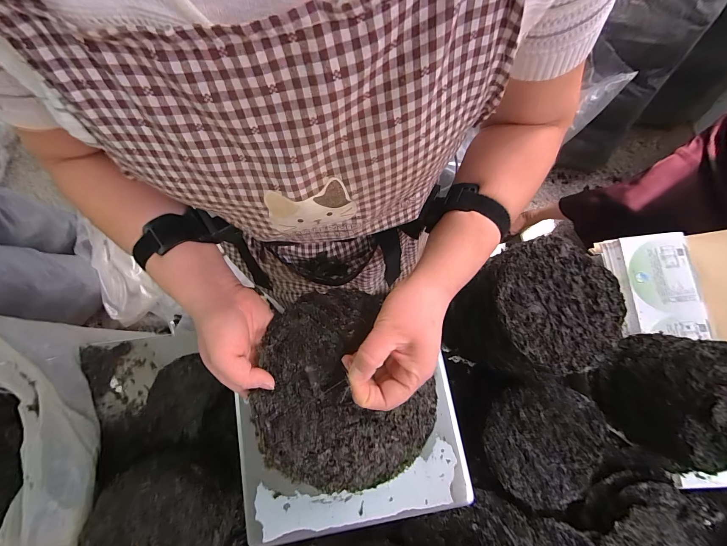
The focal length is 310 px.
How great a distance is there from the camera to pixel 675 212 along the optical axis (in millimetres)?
881

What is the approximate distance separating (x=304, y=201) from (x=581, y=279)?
1.467ft

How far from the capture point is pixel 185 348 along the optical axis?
69.9 cm

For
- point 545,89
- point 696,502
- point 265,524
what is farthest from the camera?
point 696,502

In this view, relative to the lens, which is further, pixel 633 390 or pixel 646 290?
pixel 646 290

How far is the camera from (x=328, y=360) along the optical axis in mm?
331

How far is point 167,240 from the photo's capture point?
1.026 feet

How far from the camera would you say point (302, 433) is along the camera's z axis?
0.967ft

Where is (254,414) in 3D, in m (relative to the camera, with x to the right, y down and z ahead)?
(-0.107, 0.139, 0.301)

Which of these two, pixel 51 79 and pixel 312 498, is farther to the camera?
pixel 312 498

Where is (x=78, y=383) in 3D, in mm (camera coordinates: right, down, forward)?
(-576, 224, 618)

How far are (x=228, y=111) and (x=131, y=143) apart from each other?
75mm

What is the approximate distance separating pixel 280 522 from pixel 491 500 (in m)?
0.355

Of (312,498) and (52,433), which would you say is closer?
(312,498)

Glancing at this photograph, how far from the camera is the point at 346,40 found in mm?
150

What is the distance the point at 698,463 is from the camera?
46.5 centimetres

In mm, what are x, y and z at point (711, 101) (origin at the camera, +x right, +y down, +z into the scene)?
(1473, -723, 1292)

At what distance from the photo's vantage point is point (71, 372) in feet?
2.031

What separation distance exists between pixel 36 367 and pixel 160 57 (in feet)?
2.282

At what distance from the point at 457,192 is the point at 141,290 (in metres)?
1.273

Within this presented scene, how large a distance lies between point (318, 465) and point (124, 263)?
1.287m

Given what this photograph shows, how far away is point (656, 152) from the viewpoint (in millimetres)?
1336

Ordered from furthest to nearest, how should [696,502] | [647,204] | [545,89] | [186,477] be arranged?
[647,204] → [696,502] → [186,477] → [545,89]
